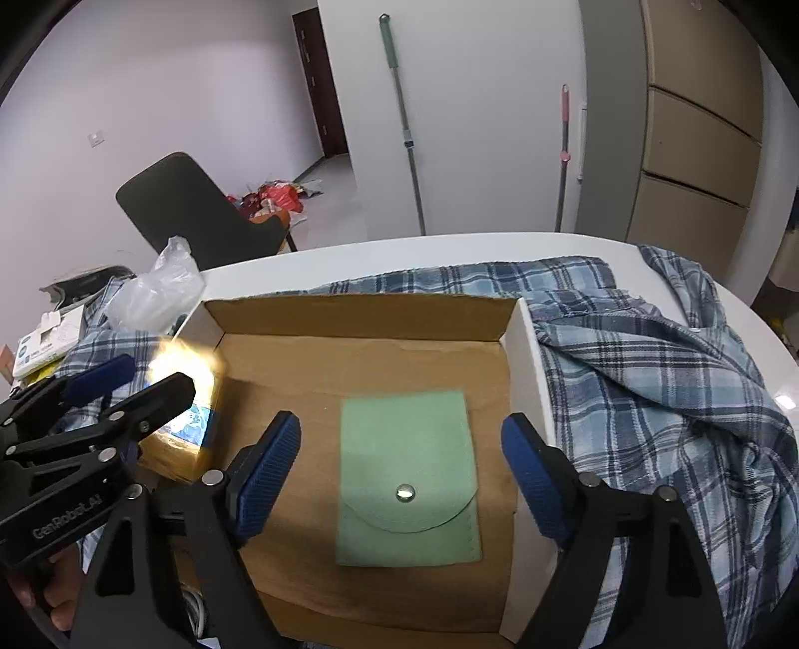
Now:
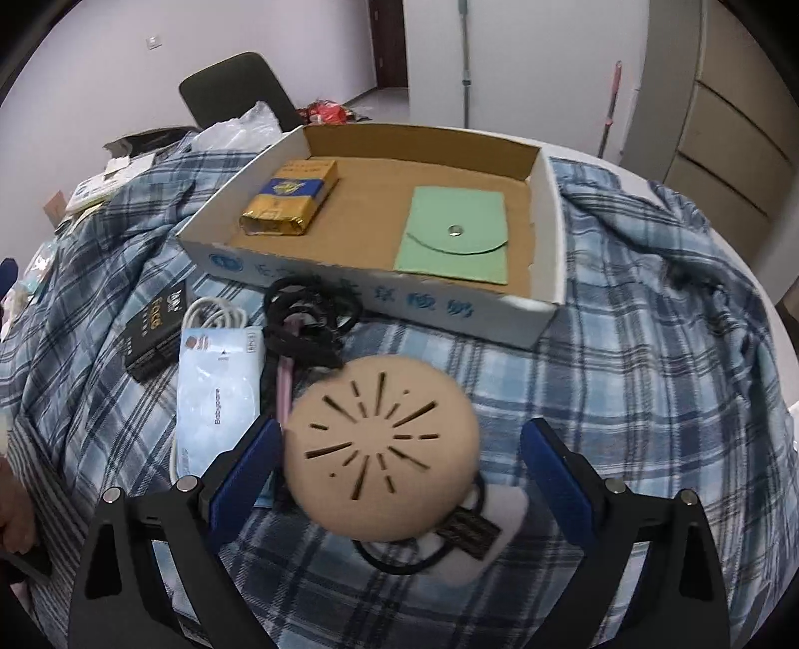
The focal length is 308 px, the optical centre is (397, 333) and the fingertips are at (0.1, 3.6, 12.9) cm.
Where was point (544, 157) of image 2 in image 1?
[523, 309]
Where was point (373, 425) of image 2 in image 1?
out of view
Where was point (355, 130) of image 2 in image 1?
[268, 304]
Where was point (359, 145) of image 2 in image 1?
[275, 321]
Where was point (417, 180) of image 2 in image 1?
[350, 381]
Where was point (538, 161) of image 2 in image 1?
[514, 316]
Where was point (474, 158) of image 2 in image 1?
[427, 321]
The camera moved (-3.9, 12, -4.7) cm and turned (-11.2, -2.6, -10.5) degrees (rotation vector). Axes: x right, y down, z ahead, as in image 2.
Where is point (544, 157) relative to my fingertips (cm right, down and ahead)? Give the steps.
Match in image 1: (523, 309)
Lens distortion: too large to triangulate
Estimated depth ≈ 19.6 cm
Right of the camera ≈ 11.7 cm
Down from the camera ≈ -14.1 cm
Offset = (right, down, depth) - fingertips = (11.7, -14.1, 19.6) - (0.1, 3.6, 12.9) = (11.6, -17.7, 6.7) cm
Is that point where the fingertips would close? no
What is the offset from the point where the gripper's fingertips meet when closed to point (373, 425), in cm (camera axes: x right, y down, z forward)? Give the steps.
Match in image 1: out of view, so can't triangulate
Estimated depth ≈ 11.3 cm
Right of the camera = (x - centre x) × depth / focal length = (373 - 397) × 11.3 / 308 = -0.9 cm
Down from the camera = (y - centre y) × depth / focal length = (425 - 333) × 11.3 / 308 = 3.4 cm
Offset = (right, down, depth) - fingertips = (-0.9, 3.4, 11.3) - (0.1, 3.6, 12.9) = (-1.0, -0.2, -1.6) cm
Is that point where the fingertips would close? yes
